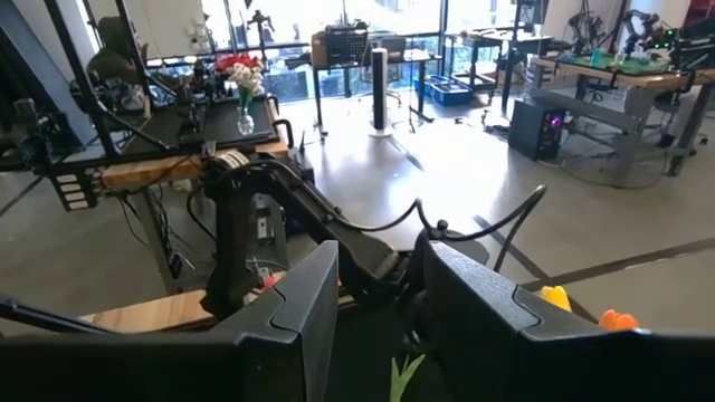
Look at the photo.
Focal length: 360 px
Query: distance camera the spot at pixel [306, 72]
Roughly is fine.
Result: Roughly 4.5 meters.
Query: Say how far the spot at pixel [484, 298] is from the spot at pixel [642, 265]. Roughly is fine.
Result: It comes to 2.6 meters.
Query: How far does the spot at pixel [236, 56] lie from the point of view of this shot? Roughly is fine.
Result: I'd say 1.9 meters.
Query: which one is more distant the spot at pixel [474, 221] or the spot at pixel [642, 265]
Result: Farther: the spot at pixel [474, 221]
Query: How do the spot at pixel [606, 226] and the spot at pixel [484, 298] compare, which is closer to the camera?
Result: Pretty sure it's the spot at pixel [484, 298].
Query: Judging from the image, how far is the spot at pixel [474, 221] from the spot at pixel [236, 56]? Roughly is fine.
Result: My estimate is 1.8 meters.
Query: How far back from the lens is the spot at pixel [644, 222]? Roughly is fine.
Result: Approximately 2.4 meters.
